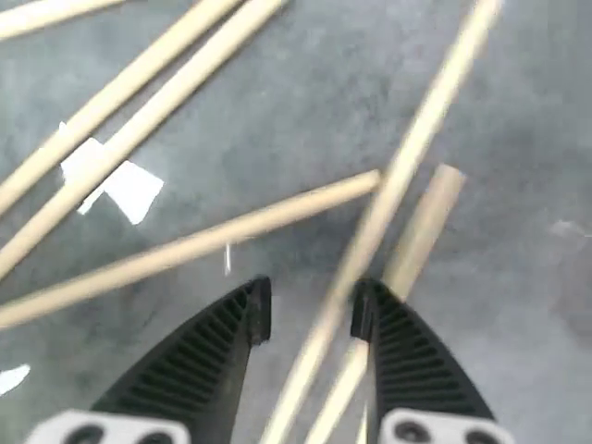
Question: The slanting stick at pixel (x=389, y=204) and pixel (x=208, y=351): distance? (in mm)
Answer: about 60 millimeters

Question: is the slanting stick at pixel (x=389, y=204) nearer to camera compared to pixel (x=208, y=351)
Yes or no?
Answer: no

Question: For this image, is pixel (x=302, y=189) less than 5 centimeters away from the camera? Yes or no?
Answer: no

